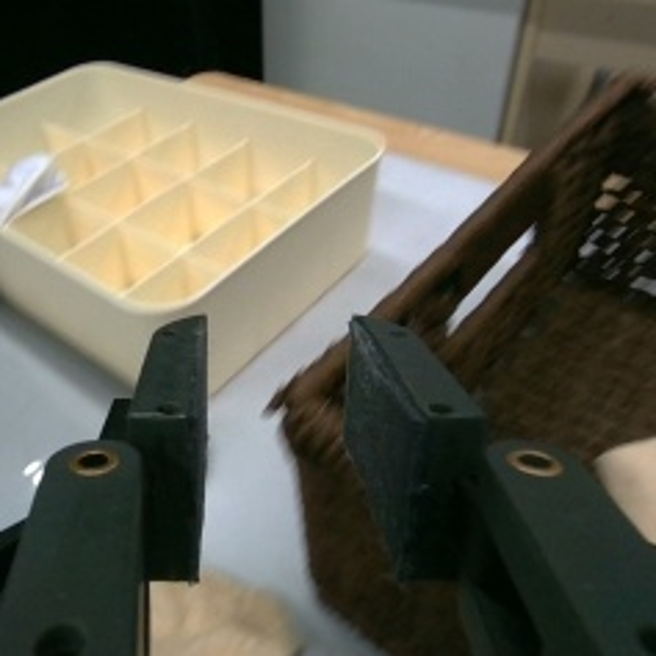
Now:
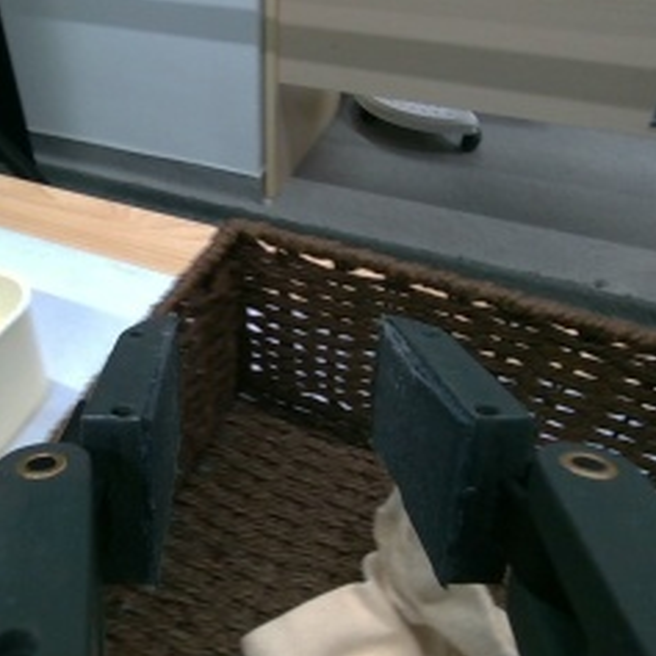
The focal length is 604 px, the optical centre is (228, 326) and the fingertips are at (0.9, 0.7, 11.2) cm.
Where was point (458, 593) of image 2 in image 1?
out of view
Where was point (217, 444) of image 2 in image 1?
[541, 312]
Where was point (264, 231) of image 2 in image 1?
out of view
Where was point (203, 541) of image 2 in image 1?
[535, 386]
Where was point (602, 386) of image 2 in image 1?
out of view
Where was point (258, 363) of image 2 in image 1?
[595, 245]
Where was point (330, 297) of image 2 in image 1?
out of view
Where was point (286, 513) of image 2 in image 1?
[624, 377]
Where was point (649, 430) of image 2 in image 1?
out of view
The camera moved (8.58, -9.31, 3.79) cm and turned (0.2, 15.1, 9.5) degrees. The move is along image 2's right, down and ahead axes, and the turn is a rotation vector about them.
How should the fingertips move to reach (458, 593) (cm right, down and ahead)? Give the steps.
Match in image 1: out of view, so can't triangulate
Estimated depth ≈ 21.1 cm
Right of the camera ≈ 8.1 cm
Down from the camera ≈ 9.5 cm
From the fingertips = (right, down, depth) − fingertips = (8.1, 9.5, 21.1) − (0.9, 0.7, 11.2) = (7.2, 8.8, 9.9) cm
Is that point where the fingertips would close? no
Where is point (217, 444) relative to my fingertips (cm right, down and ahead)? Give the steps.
Match in image 1: (541, 312)
Lens distortion: small
With the camera's turn undone = (541, 312) rotated by (-0.2, -15.1, -9.5) degrees = (355, 281)
Disparity in y = 281 − 444 = -163 px
Pixels from centre = 281 − 326 = -45 px
Depth = (focal length × move down − pixels from centre × move ahead) / disparity = (604 × (-9.31) − (-45) × 3.79) / (-163) = (-5623.24 − (-170.55)) / (-163) = -5452.69 / (-163) = 33.5 cm
Right of the camera = (x − centre x) × depth / focal length = (217 − 228) × 33.5 / 604 = -0.6 cm
Down from the camera = (y − centre y) × depth / focal length = (444 − 326) × 33.5 / 604 = 6.5 cm
From the fingertips = (right, down, depth) − fingertips = (-0.6, 6.5, 33.5) − (0.9, 0.7, 11.2) = (-1.5, 5.8, 22.3) cm
Is that point where the fingertips would close? no
